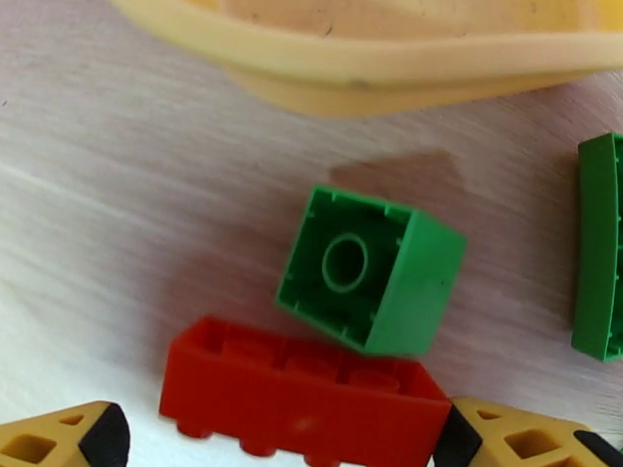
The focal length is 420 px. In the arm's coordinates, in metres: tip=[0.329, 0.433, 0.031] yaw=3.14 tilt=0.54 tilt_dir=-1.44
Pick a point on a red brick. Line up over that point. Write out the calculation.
Red brick: at (302, 399)
Going straight down, the gripper lands at: (282, 428)
Error right in the picture ~ 0.005 m
Error up in the picture ~ 0.012 m
Picture right, in the arm's axes = (cos(yaw), sin(yaw)) = (cos(3.14), sin(3.14)) = (-1.000, 0.002)
Picture up, in the arm's axes = (-sin(yaw), cos(yaw)) = (-0.002, -1.000)
Move = error right * picture right + error up * picture up = 0.005 * (-1.000, 0.002) + 0.012 * (-0.002, -1.000) = (-0.005, -0.012) m
Target = tip + move = (0.329, 0.433) + (-0.005, -0.012) = (0.324, 0.421) m
Length of the move = sqrt((-0.005)**2 + (-0.012)**2) = 0.013 m
Already lined up (within 0.02 m)? 0.013 < 0.02, so yes
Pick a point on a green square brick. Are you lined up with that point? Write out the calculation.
Green square brick: at (370, 270)
Going straight down, the gripper lands at: (282, 428)
Error right in the picture ~ 0.020 m
Error up in the picture ~ 0.038 m
Picture right, in the arm's axes = (cos(yaw), sin(yaw)) = (cos(3.14), sin(3.14)) = (-1.000, 0.002)
Picture up, in the arm's axes = (-sin(yaw), cos(yaw)) = (-0.002, -1.000)
Move = error right * picture right + error up * picture up = 0.020 * (-1.000, 0.002) + 0.038 * (-0.002, -1.000) = (-0.020, -0.038) m
Target = tip + move = (0.329, 0.433) + (-0.020, -0.038) = (0.309, 0.395) m
Length of the move = sqrt((-0.020)**2 + (-0.038)**2) = 0.043 m
Lined up (within 0.02 m)? 0.043 >= 0.02, so no
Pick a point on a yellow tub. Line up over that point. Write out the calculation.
Yellow tub: at (341, 65)
Going straight down, the gripper lands at: (282, 428)
Error right in the picture ~ 0.011 m
Error up in the picture ~ 0.065 m
Picture right, in the arm's axes = (cos(yaw), sin(yaw)) = (cos(3.14), sin(3.14)) = (-1.000, 0.002)
Picture up, in the arm's axes = (-sin(yaw), cos(yaw)) = (-0.002, -1.000)
Move = error right * picture right + error up * picture up = 0.011 * (-1.000, 0.002) + 0.065 * (-0.002, -1.000) = (-0.011, -0.065) m
Target = tip + move = (0.329, 0.433) + (-0.011, -0.065) = (0.318, 0.368) m
Length of the move = sqrt((-0.011)**2 + (-0.065)**2) = 0.066 m
Already lined up (within 0.02 m)? 0.066 >= 0.02, so no
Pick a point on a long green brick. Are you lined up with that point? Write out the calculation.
Long green brick: at (619, 245)
Going straight down, the gripper lands at: (282, 428)
Error right in the picture ~ 0.096 m
Error up in the picture ~ 0.041 m
Picture right, in the arm's axes = (cos(yaw), sin(yaw)) = (cos(3.14), sin(3.14)) = (-1.000, 0.002)
Picture up, in the arm's axes = (-sin(yaw), cos(yaw)) = (-0.002, -1.000)
Move = error right * picture right + error up * picture up = 0.096 * (-1.000, 0.002) + 0.041 * (-0.002, -1.000) = (-0.096, -0.041) m
Target = tip + move = (0.329, 0.433) + (-0.096, -0.041) = (0.233, 0.392) m
Length of the move = sqrt((-0.096)**2 + (-0.041)**2) = 0.104 m
Lined up (within 0.02 m)? 0.104 >= 0.02, so no
